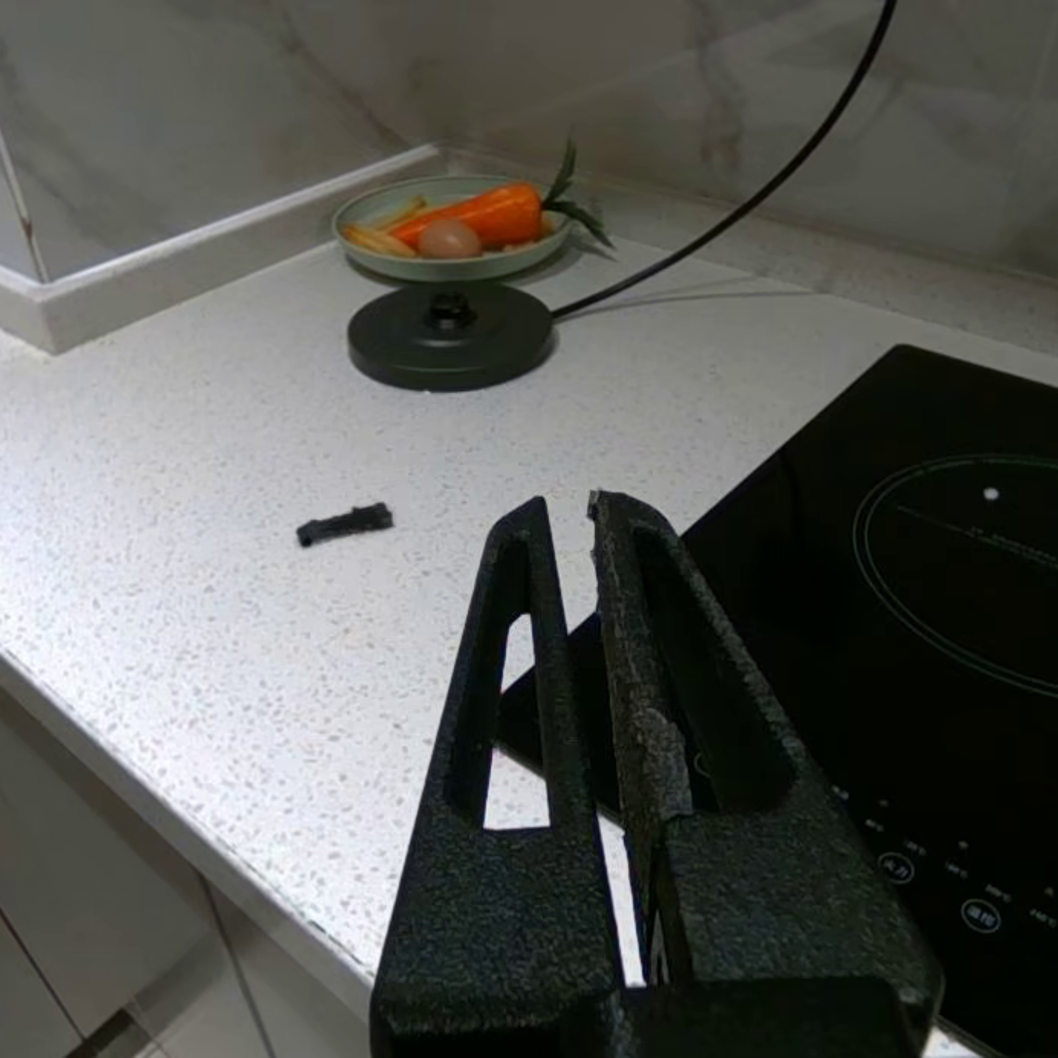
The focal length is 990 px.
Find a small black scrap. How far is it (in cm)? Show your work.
Position in the image: (346, 525)
Edges: (295, 535), (391, 513)
Span in pixels = sqrt((391 - 295)^2 + (535 - 513)^2) = 98 px
Physical span ≈ 5.1 cm
Distance from the camera = focal length * physical span / span in pixels = 990 * 5.1 / 98 = 51.5 cm
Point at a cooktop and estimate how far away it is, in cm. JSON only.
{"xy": [1057, 690], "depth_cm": 41.2}
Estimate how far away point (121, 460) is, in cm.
57.8
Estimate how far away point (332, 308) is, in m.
0.732
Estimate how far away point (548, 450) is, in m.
0.573
